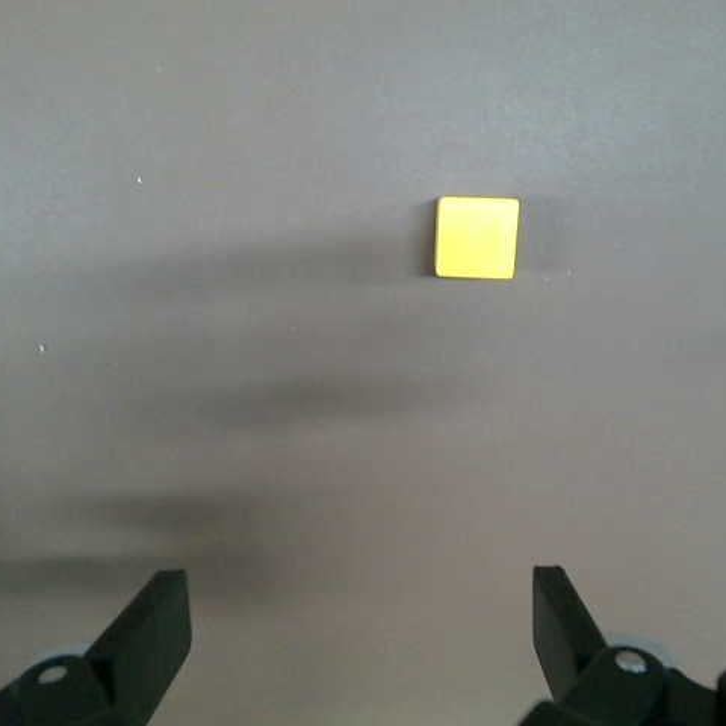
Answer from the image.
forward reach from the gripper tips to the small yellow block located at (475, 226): 23.1 cm
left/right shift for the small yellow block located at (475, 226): right by 6.2 cm
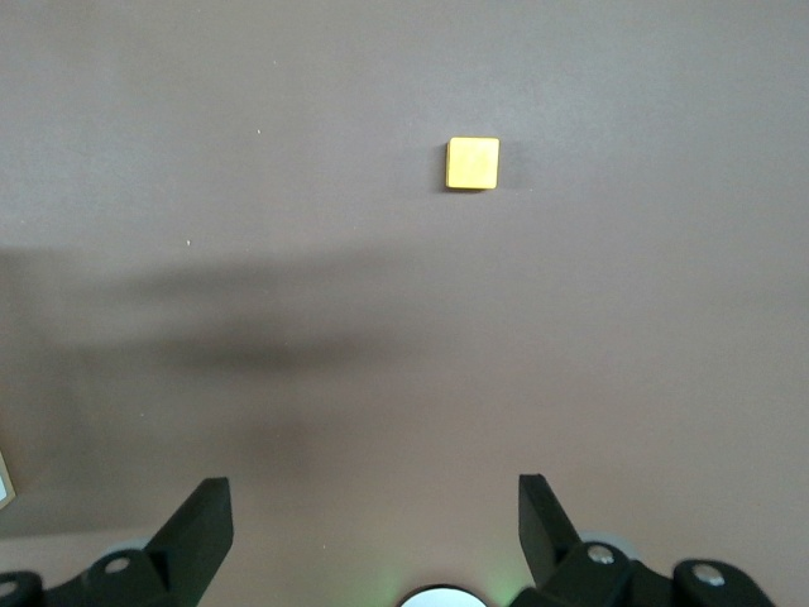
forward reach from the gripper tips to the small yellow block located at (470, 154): 36.9 cm
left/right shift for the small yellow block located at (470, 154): right by 8.0 cm
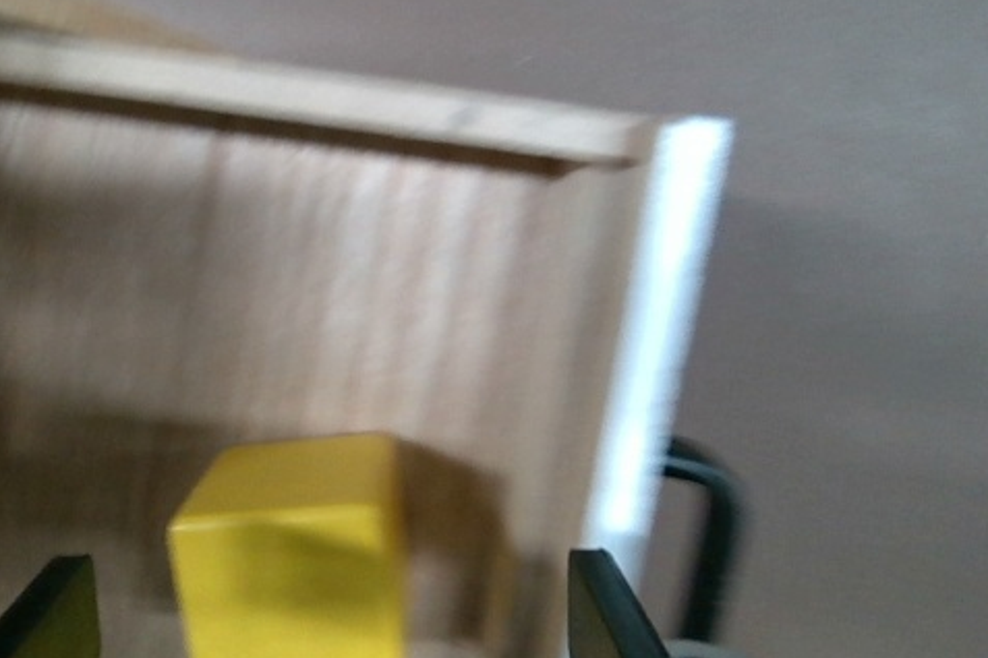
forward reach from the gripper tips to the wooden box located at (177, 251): 5.3 cm
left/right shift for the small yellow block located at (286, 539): left by 1.0 cm
